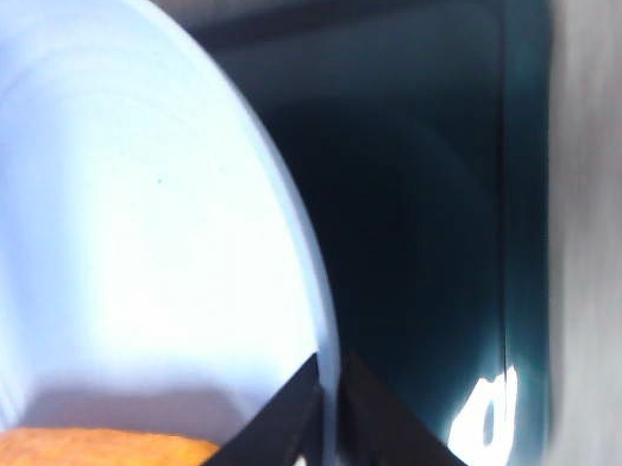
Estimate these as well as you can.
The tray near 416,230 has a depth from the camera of 177 millimeters.
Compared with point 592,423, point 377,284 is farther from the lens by 31 millimeters.
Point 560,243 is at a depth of 158 millimeters.
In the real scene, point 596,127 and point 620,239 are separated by 33 millimeters, point to point.
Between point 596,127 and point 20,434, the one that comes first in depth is point 596,127.
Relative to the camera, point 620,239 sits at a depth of 150 millimeters.
